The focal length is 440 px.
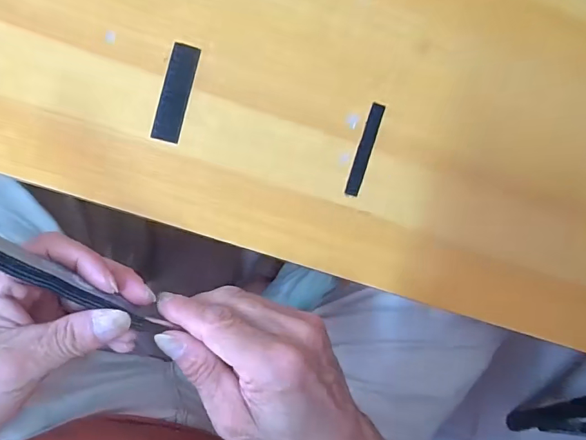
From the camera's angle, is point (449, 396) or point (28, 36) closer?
point (28, 36)

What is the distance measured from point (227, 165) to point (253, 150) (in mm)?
22

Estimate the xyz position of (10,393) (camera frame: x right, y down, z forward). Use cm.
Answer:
(-14.2, 8.7, 19.7)

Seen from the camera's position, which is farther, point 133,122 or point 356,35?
point 356,35

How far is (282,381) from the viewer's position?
0.211 m

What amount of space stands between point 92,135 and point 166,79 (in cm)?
6.5

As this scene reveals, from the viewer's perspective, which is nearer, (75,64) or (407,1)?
(75,64)

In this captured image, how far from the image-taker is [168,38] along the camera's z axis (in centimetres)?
31.7

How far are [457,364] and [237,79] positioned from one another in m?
0.305

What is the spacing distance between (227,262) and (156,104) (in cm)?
42.6

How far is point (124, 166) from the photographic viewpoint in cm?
30.2

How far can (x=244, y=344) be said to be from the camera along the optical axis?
0.215 meters

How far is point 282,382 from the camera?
211 mm

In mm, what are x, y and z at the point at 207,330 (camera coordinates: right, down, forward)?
(-45, 58, 224)

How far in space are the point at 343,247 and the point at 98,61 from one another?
21.9 centimetres

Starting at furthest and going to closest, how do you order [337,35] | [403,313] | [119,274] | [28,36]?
[403,313]
[337,35]
[28,36]
[119,274]

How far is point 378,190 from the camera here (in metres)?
0.348

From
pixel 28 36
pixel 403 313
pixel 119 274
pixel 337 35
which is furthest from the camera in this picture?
pixel 403 313

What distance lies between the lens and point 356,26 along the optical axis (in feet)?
1.159

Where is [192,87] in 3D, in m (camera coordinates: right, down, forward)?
(-0.073, -0.093, 0.319)

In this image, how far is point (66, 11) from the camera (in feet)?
0.998

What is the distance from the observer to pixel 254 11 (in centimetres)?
33.7

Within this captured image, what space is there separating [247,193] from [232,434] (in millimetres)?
166
